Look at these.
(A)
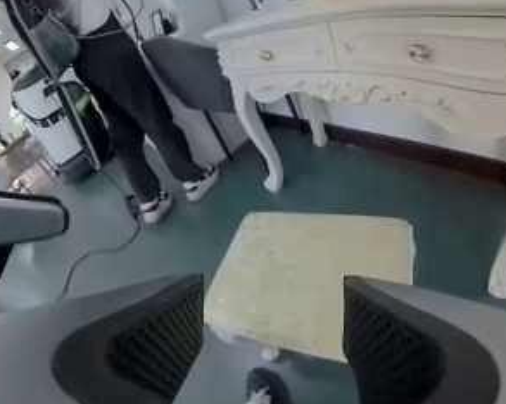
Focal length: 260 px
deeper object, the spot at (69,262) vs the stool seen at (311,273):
spot at (69,262)
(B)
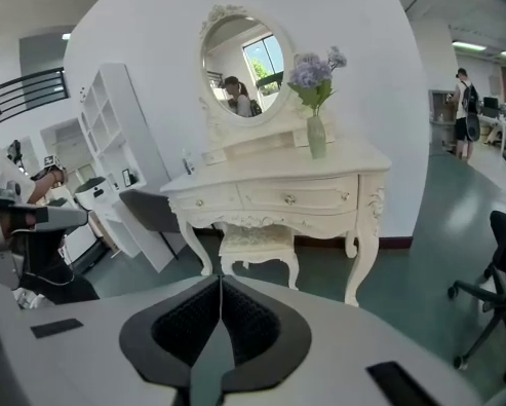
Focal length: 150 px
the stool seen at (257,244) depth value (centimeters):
70.2
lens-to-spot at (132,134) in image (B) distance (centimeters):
98.1
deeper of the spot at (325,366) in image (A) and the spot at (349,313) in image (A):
spot at (325,366) in image (A)
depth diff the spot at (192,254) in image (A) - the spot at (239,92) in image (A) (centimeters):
33.0
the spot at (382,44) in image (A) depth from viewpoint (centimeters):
37.6
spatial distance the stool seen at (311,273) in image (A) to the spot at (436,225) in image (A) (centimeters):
61.4
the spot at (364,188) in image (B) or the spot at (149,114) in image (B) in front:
spot at (364,188) in image (B)
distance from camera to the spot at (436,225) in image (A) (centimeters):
79.1
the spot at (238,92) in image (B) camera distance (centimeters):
74.5
